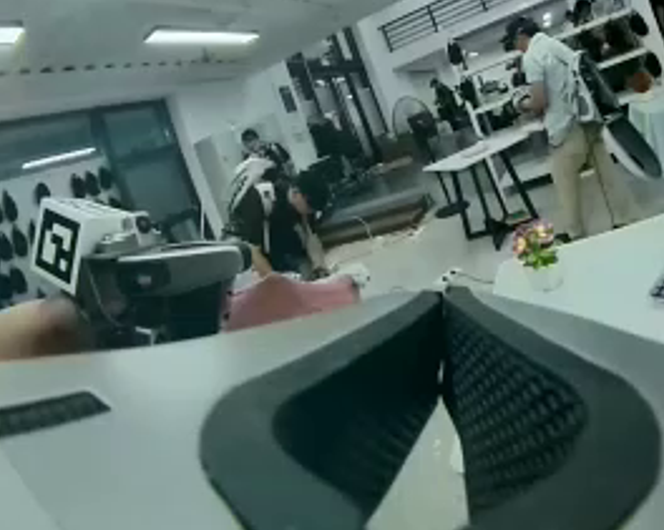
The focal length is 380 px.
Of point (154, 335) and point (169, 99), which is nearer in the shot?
point (154, 335)

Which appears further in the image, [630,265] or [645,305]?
[630,265]

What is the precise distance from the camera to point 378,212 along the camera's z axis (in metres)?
4.959

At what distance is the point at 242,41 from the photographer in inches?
131.96

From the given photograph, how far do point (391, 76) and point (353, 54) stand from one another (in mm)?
709

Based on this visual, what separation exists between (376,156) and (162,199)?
273.3 centimetres

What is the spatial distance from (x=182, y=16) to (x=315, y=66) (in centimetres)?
191.6

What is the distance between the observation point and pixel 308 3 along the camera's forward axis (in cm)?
377.0

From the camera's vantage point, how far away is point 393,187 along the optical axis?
513.9cm

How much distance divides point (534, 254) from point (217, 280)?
25.15 inches

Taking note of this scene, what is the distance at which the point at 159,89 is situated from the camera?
4.486m

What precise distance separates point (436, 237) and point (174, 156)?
344.6 centimetres

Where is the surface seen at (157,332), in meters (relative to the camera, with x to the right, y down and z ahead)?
(-0.140, 0.059, 0.330)

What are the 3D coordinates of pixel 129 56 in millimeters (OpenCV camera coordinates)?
(-2389, -2040, 3791)

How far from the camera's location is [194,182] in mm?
5040

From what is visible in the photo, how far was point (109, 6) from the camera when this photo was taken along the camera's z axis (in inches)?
101.60

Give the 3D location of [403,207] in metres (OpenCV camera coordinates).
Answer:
(0.871, -0.690, 4.732)

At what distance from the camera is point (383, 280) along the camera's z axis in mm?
3501

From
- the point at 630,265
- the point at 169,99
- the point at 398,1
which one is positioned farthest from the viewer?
the point at 169,99

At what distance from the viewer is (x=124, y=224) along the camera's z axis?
366 millimetres

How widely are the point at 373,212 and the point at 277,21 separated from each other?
2.699m

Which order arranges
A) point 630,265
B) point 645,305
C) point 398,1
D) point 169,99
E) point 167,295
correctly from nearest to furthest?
point 167,295 → point 645,305 → point 630,265 → point 398,1 → point 169,99

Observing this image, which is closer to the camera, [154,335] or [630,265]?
[154,335]
